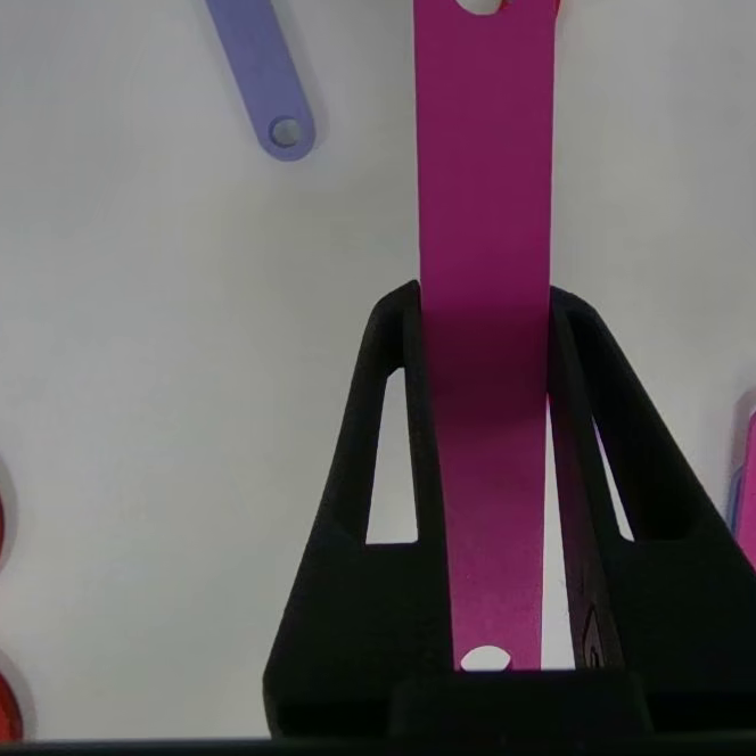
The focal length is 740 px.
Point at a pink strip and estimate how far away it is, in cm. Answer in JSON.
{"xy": [485, 165], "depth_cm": 11.4}
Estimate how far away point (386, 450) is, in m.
0.24
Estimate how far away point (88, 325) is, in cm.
24.1
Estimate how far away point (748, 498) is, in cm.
23.6
